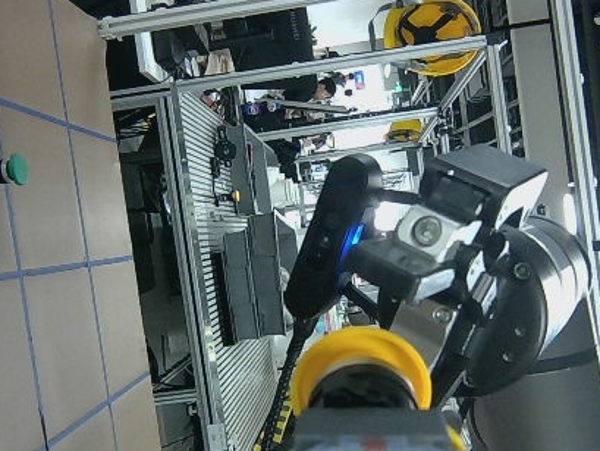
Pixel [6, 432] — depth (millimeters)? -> 846 mm.
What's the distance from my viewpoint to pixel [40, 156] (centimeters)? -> 105.3 cm.
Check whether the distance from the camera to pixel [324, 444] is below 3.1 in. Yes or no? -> No.
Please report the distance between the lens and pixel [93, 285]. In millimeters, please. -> 1185 mm.
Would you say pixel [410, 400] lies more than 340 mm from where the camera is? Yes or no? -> No.
